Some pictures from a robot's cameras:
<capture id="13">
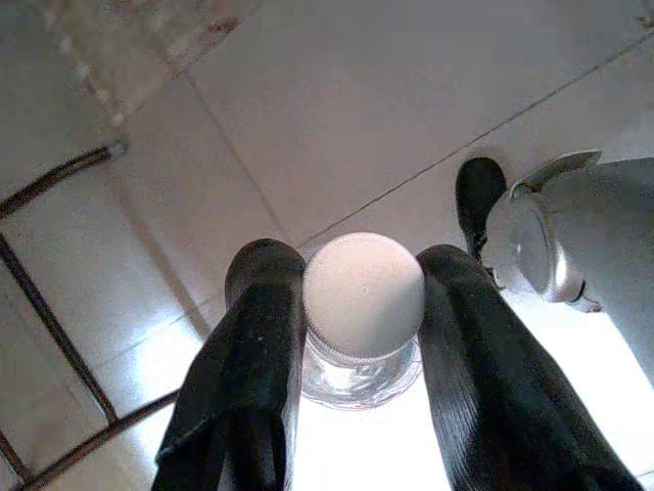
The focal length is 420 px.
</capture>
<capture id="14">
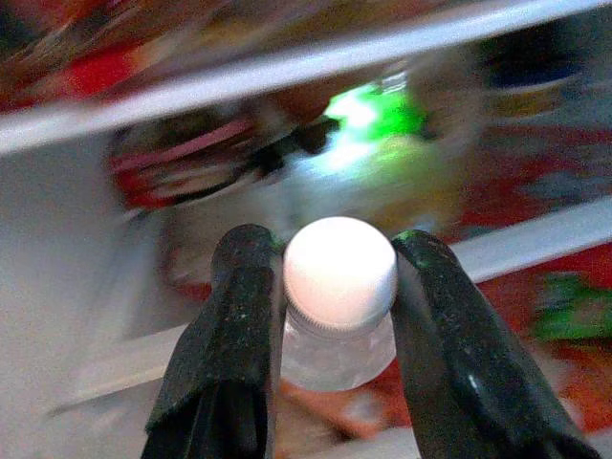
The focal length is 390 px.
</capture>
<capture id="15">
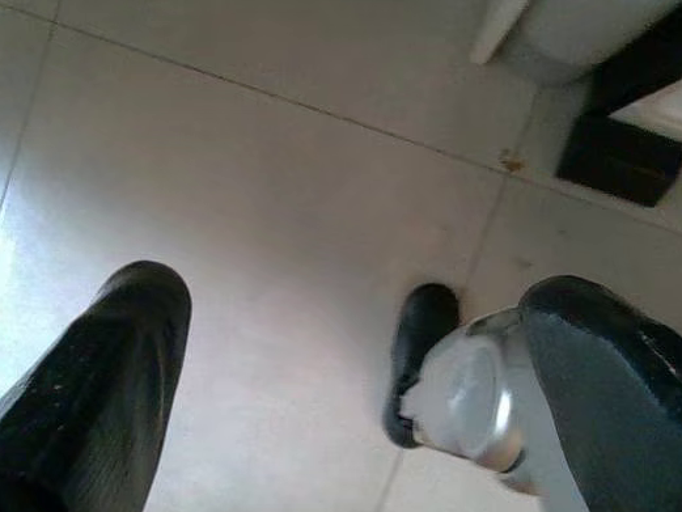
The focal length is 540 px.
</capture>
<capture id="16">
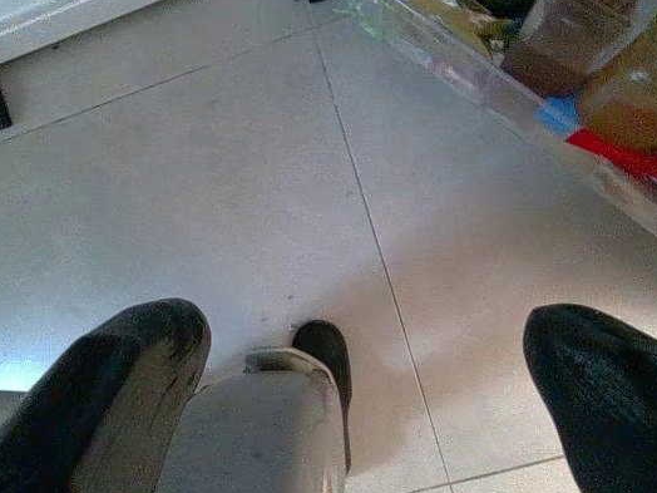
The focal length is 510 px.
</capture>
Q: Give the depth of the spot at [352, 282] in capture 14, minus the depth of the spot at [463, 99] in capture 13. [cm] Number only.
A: -49.8
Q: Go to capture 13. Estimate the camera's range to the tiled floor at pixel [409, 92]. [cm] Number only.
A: 59.3
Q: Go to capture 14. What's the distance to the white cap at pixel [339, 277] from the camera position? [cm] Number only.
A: 8.6
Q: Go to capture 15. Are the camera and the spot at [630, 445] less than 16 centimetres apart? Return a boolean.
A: True
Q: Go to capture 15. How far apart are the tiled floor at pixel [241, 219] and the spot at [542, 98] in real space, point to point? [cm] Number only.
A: 36.0
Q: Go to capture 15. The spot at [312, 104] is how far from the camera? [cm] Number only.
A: 60.5
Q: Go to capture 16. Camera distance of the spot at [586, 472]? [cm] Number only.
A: 8.1
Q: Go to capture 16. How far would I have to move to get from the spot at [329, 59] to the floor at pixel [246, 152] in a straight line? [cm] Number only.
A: 14.8
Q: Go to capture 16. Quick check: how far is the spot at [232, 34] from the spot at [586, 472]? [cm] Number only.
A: 63.1
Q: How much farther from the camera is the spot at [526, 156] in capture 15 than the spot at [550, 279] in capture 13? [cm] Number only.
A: 35.0
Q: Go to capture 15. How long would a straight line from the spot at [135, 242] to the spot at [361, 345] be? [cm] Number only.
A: 29.3
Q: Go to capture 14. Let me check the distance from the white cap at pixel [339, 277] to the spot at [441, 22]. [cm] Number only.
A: 13.4
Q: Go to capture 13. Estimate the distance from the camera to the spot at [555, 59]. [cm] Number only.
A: 55.8
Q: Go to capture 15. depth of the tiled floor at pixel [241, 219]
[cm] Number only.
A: 61.4
